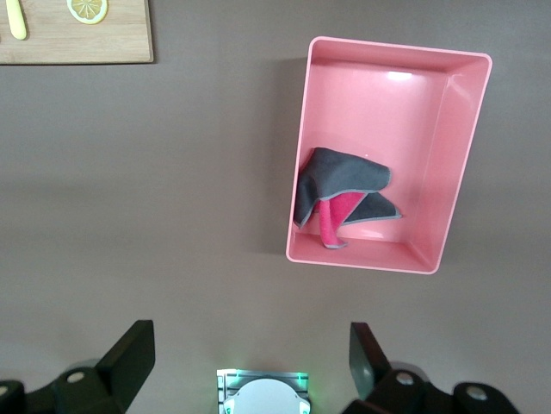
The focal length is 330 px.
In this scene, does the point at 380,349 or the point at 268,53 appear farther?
the point at 268,53

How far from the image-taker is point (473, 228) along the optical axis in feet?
1.964

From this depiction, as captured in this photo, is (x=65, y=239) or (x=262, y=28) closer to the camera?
(x=262, y=28)

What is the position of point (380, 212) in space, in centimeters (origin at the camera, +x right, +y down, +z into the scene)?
(18.2, 0.7, 58.6)

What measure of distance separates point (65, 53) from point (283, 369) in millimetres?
705

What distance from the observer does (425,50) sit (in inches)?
17.02

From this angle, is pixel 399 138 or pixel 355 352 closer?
pixel 355 352

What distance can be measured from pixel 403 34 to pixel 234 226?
41.8 cm

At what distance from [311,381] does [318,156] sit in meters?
0.483

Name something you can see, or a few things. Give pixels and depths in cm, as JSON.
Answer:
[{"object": "cloth", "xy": [340, 185], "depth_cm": 55.5}, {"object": "bin", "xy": [455, 164], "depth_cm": 48.4}]

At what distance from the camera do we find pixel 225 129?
56.1cm

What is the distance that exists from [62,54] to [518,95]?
0.731 m

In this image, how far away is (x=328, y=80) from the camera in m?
0.535

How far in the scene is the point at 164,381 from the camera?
72.1cm

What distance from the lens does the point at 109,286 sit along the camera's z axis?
25.71 inches

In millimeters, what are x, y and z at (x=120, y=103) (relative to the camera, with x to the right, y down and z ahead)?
(-263, -175, 551)

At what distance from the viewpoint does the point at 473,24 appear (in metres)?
0.503

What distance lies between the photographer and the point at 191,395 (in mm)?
731
